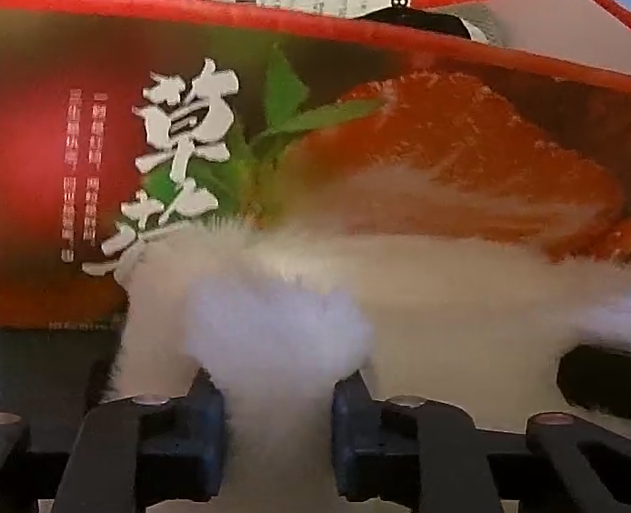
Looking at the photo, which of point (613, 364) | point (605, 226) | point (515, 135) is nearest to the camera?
point (613, 364)

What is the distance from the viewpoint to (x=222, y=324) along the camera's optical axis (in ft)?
0.437

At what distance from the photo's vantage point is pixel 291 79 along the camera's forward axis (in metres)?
0.186

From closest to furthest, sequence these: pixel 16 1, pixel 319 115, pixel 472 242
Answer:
pixel 16 1
pixel 319 115
pixel 472 242

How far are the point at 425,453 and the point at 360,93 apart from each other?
13.0 centimetres

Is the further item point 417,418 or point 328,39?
point 328,39

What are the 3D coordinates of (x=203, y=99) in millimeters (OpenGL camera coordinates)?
(-31, 43, -183)

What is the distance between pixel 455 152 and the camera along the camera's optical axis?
22.1cm

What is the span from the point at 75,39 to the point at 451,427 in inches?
5.15

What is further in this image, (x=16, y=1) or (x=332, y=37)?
(x=332, y=37)

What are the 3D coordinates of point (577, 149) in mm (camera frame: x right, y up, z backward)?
(97, 38, -235)

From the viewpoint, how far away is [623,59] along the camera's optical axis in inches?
12.67

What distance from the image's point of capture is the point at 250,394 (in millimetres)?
125

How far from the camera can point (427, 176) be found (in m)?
0.224

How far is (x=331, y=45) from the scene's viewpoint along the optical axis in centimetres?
18.2

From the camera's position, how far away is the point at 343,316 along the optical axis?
0.139 m

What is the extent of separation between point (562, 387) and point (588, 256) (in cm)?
11.8

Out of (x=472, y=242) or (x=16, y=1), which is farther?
(x=472, y=242)

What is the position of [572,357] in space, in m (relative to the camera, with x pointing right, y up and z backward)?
(0.072, -0.029, -0.181)

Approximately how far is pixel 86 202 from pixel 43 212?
0.014 m

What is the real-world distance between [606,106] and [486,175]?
5.2 cm

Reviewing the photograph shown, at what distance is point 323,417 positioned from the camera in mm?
126
